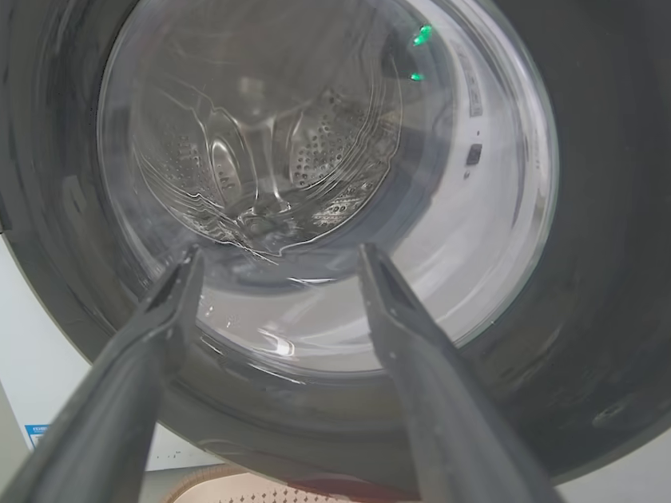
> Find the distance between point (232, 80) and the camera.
It's about 353 millimetres away.
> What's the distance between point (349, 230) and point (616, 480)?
About 625 millimetres apart.
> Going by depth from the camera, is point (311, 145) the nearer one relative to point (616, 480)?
yep
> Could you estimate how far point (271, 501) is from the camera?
Close to 473 millimetres.
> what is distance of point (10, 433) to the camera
It's about 568 millimetres away.
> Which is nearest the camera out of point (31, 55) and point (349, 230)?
That would be point (31, 55).
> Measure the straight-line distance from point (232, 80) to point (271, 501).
That's roughly 477 millimetres.
